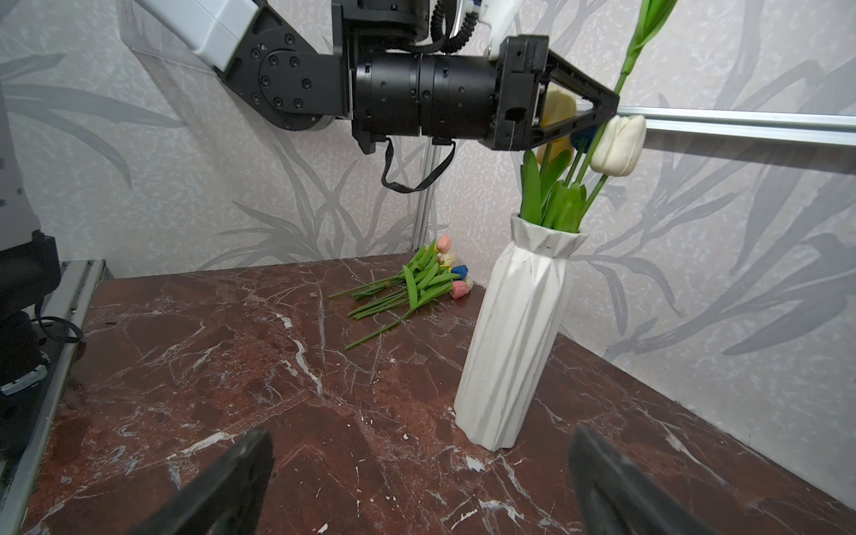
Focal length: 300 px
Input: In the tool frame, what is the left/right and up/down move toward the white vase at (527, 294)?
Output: Right by 10.8 centimeters, down by 6.0 centimeters.
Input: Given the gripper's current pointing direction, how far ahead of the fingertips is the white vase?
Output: Approx. 18.2 centimeters.
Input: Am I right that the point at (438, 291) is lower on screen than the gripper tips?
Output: No.
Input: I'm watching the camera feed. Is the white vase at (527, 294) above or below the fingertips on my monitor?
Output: Above.
